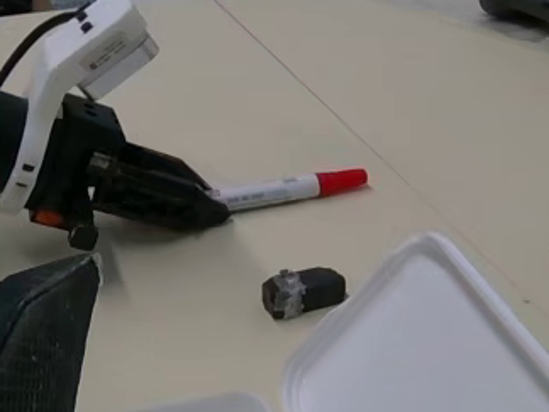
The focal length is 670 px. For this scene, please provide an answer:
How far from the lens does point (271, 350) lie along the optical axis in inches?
12.90

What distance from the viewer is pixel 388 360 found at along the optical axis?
233mm

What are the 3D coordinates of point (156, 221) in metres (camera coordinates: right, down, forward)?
(-0.067, 0.009, 0.381)

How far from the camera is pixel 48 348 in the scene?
81mm

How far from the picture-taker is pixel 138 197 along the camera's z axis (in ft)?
1.203

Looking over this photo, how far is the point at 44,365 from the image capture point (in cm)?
7.9

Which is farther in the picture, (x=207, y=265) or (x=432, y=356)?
(x=207, y=265)

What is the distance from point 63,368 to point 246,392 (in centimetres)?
22.8

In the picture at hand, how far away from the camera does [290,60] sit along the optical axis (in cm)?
64.3

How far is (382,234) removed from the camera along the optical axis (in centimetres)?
41.3

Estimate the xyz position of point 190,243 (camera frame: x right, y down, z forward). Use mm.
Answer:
(-49, 22, 395)

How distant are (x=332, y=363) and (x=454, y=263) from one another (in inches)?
3.03

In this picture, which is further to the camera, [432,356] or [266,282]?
[266,282]

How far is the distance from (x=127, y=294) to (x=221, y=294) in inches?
1.95

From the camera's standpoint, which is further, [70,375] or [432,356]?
[432,356]

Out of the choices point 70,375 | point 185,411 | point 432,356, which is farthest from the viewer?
point 185,411

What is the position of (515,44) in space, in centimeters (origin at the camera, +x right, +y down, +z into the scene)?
(24.7, -16.4, 68.4)

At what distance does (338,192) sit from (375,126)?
0.110 m

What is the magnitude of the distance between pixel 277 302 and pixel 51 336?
0.257 meters

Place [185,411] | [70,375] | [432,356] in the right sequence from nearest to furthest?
[70,375]
[432,356]
[185,411]

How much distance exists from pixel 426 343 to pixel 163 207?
202mm

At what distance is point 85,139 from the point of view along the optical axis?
0.336m

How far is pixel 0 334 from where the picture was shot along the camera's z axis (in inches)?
2.74
